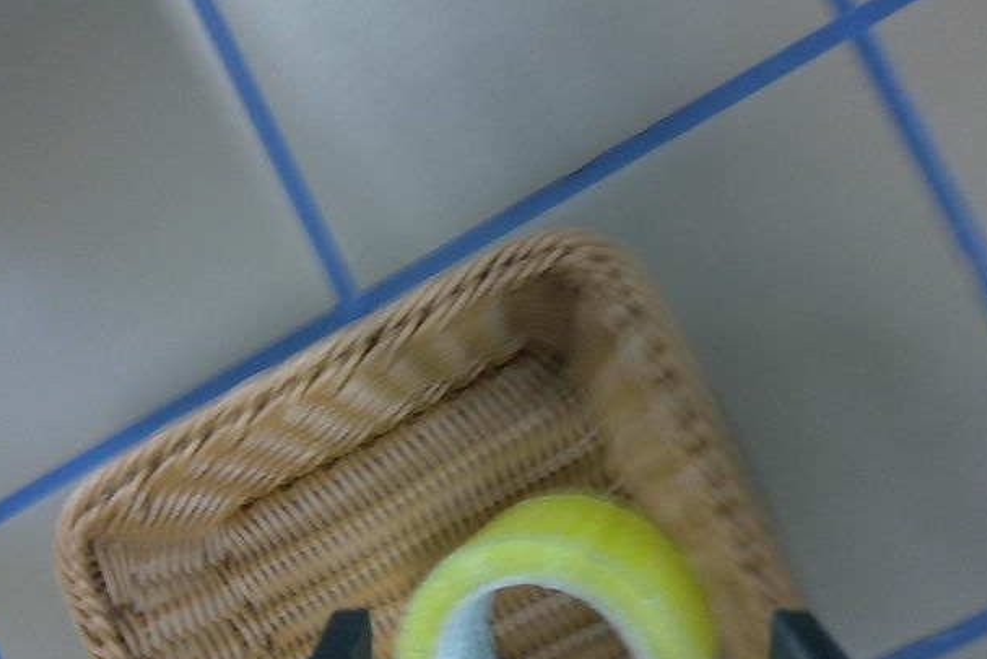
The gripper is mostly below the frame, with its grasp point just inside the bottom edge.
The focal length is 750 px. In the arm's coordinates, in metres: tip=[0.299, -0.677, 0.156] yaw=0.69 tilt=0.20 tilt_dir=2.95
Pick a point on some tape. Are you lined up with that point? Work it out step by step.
Tape: at (578, 545)
Spot straight below the gripper: (583, 549)
Gap right in the picture: about -0.002 m
Gap up in the picture: about 0.001 m
Picture right, in the arm's axes = (cos(yaw), sin(yaw)) = (cos(0.69), sin(0.69)) = (0.771, 0.637)
Picture up, in the arm's axes = (-sin(yaw), cos(yaw)) = (-0.637, 0.771)
Move = gap right * picture right + gap up * picture up = -0.002 * (0.771, 0.637) + 0.001 * (-0.637, 0.771) = (-0.002, -0.001) m
Goal = tip + move = (0.299, -0.677) + (-0.002, -0.001) = (0.297, -0.678) m
Length of the move = sqrt((-0.002)^2 + (-0.001)^2) = 0.002 m
Lined up (within 0.02 m)? 0.002 < 0.02, so yes
